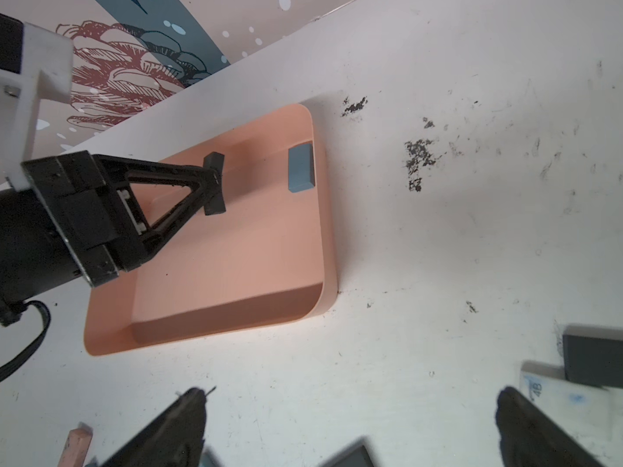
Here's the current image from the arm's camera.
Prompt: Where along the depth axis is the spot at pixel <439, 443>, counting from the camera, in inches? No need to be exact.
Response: Roughly 7 inches.

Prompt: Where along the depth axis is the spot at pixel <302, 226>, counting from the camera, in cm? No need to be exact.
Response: Roughly 28 centimetres.

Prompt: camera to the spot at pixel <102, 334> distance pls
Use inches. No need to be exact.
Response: Roughly 13 inches.

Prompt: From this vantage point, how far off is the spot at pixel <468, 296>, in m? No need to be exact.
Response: Roughly 0.20 metres.

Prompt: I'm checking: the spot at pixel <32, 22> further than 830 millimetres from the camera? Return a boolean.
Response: False

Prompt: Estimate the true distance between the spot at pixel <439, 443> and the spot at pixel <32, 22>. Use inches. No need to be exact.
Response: Roughly 24 inches.

